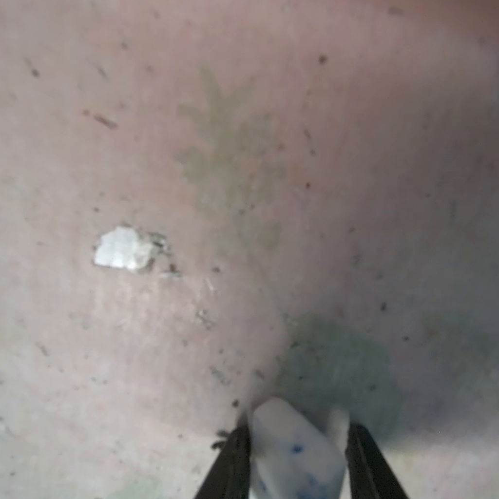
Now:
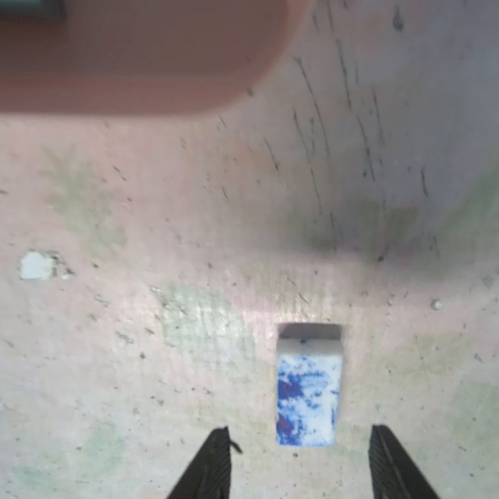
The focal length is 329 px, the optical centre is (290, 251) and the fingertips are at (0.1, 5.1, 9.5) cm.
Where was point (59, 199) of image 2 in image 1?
[197, 158]
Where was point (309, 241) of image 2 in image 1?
out of view
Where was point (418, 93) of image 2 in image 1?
out of view
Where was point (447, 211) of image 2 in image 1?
out of view
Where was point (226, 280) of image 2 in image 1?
[398, 331]
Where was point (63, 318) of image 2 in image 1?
[138, 332]
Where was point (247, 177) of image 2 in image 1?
[496, 195]
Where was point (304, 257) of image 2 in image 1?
out of view
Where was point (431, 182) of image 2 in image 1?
out of view
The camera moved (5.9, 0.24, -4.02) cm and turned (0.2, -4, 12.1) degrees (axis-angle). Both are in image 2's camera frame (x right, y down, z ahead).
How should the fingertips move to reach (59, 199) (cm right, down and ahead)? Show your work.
Same point in image 1: (197, 158)
Lens distortion: small
With the camera's turn undone = (197, 158) rotated by (-0.2, 4, -12.1) degrees = (204, 180)
Parallax in x = 204 − 59 = 145 px
Pixels from centre = 204 − 290 = -86 px
Depth = (focal length × move right − pixels from centre × move ahead) ÷ parallax = (329 × 5.9 − (-86) × (-4.02)) ÷ 145 = (1941.1 − 345.72) ÷ 145 = 1595.38 ÷ 145 = 11.0 cm
Right of the camera ≈ -7.8 cm
Down from the camera ≈ -1.6 cm
From the fingertips = (right, down, depth) − fingertips = (-7.8, -1.6, 11.0) − (0.1, 5.1, 9.5) = (-7.9, -6.7, 1.5) cm
Would the fingertips close on that exact spot? no
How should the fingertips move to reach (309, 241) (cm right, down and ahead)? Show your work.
Same point in image 1: out of view, so can't triangulate
Depth by eye ≈ 11.5 cm
Right of the camera = (x − centre x) × depth ÷ focal length = (309 − 290) × 11.5 ÷ 329 = 0.7 cm
Down from the camera = (y − centre y) × depth ÷ focal length = (241 − 251) × 11.5 ÷ 329 = -0.3 cm
From the fingertips = (right, down, depth) − fingertips = (0.7, -0.3, 11.5) − (0.1, 5.1, 9.5) = (0.6, -5.4, 2.0) cm
Would the fingertips close on that exact spot? no
